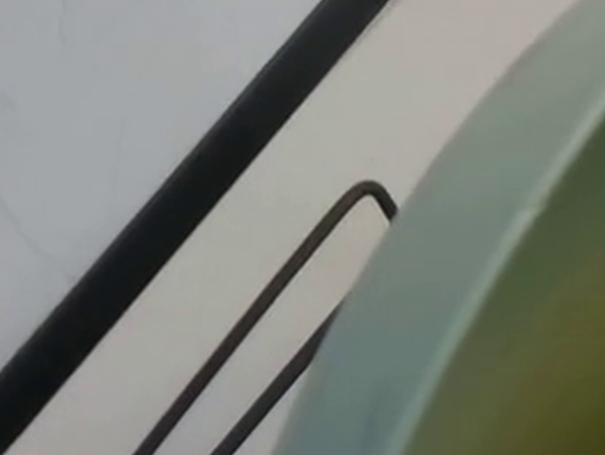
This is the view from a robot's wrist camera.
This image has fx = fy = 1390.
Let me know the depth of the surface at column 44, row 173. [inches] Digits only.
15.4

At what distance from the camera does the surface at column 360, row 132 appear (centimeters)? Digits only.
43.0

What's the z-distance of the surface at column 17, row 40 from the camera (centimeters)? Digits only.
37.4

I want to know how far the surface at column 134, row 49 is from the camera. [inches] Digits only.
15.6

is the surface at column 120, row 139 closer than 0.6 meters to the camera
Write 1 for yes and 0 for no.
1

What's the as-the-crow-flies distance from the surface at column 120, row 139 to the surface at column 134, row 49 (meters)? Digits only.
0.026

